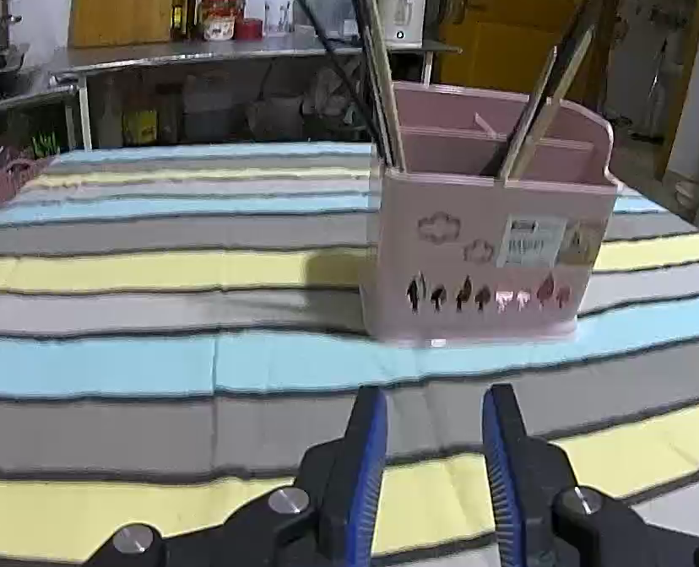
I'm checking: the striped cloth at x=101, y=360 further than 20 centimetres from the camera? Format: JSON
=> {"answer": true}
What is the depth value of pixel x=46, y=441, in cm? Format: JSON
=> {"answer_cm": 23.2}
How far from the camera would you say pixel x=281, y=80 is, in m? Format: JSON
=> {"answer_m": 1.665}
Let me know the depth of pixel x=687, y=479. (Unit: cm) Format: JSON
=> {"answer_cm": 22.2}
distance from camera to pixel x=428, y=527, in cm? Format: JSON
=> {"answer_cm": 21.1}
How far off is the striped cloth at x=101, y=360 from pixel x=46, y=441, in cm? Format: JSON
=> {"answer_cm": 6.5}
